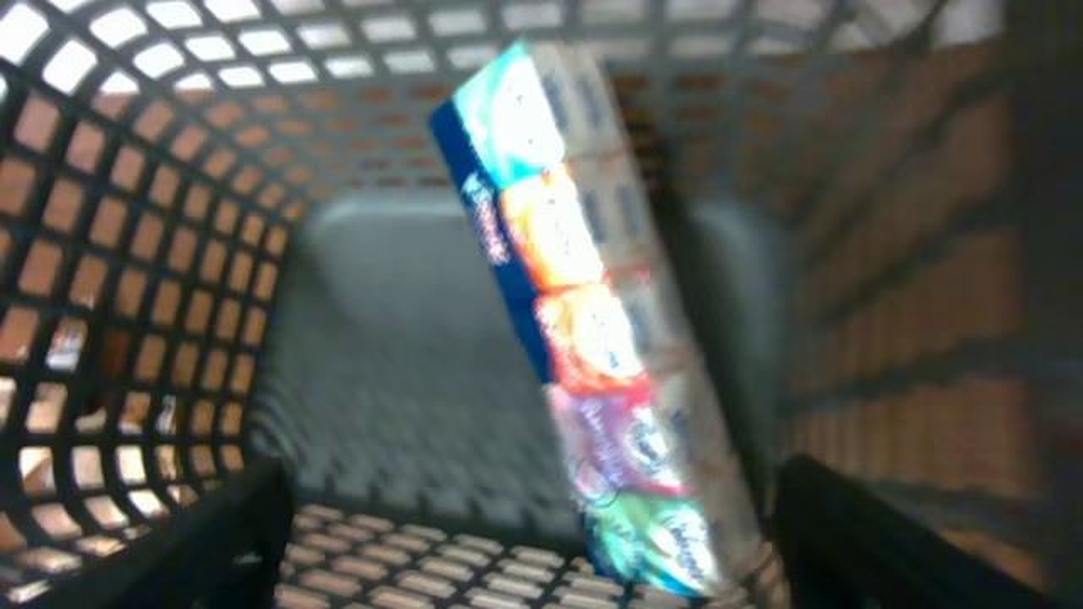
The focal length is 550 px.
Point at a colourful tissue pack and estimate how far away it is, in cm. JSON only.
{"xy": [528, 132], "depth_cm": 23.8}
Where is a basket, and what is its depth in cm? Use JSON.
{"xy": [254, 318], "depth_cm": 40.8}
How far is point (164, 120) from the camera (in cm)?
31.3
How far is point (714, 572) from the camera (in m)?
0.246
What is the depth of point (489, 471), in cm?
35.6
